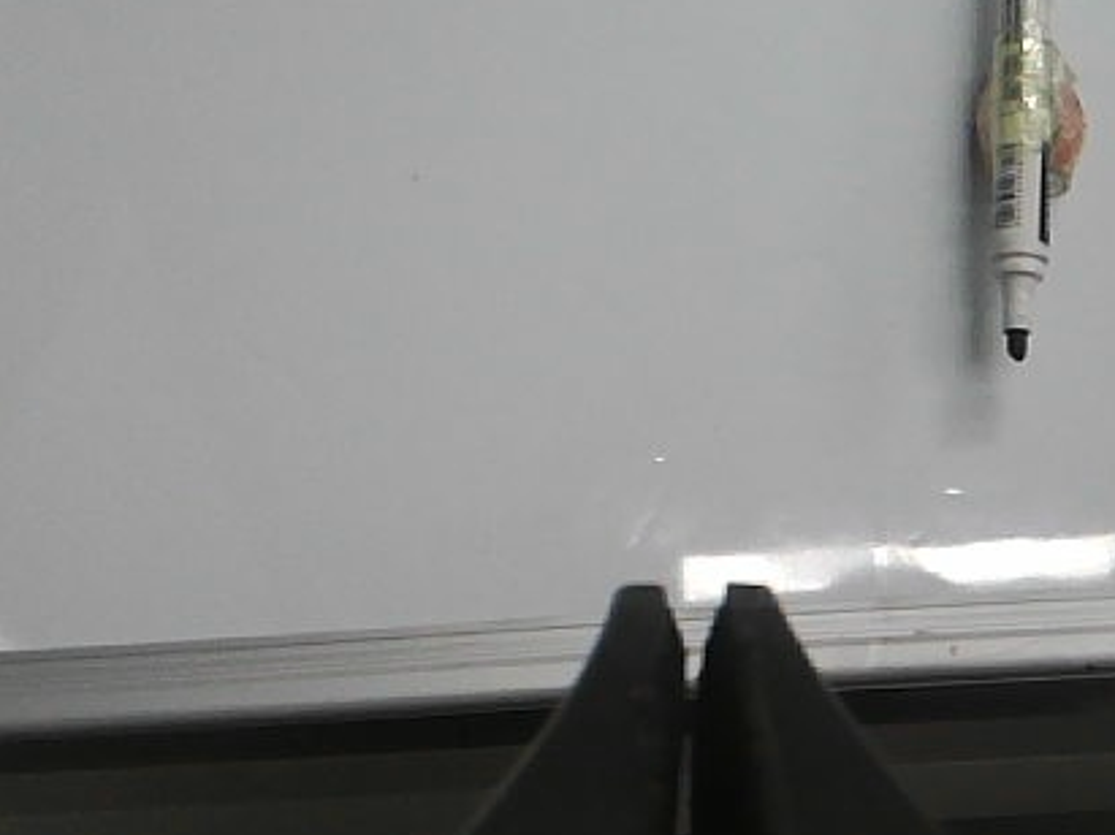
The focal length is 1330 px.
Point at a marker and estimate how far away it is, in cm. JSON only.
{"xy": [1026, 58], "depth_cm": 35.4}
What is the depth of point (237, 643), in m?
0.321
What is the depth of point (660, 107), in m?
0.369
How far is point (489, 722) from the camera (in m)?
0.325
